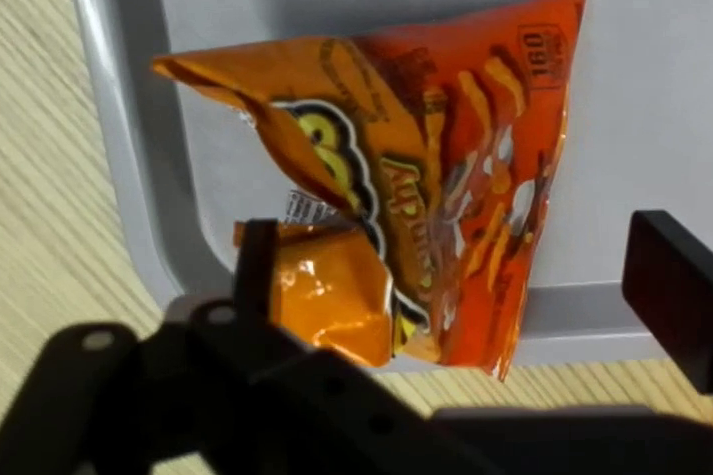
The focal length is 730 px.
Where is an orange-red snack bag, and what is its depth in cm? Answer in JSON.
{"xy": [408, 114], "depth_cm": 16.2}
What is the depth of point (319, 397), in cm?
8.8
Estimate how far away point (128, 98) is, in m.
0.21
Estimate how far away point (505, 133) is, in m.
0.18
